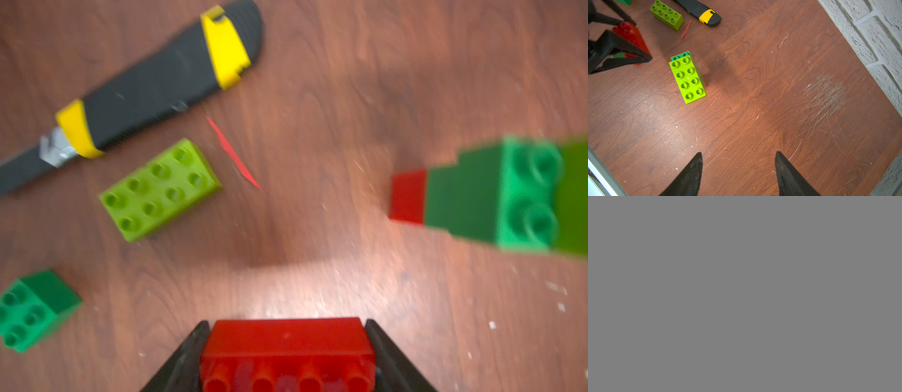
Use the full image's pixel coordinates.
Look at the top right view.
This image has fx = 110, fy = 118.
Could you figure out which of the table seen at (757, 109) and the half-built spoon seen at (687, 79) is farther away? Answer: the table
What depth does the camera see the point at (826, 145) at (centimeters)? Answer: ~32.1 cm
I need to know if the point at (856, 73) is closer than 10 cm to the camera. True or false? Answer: false
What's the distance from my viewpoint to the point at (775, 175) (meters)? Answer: ~0.291 m
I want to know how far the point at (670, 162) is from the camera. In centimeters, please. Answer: ~25.6 cm
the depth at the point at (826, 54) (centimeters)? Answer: ~34.3 cm
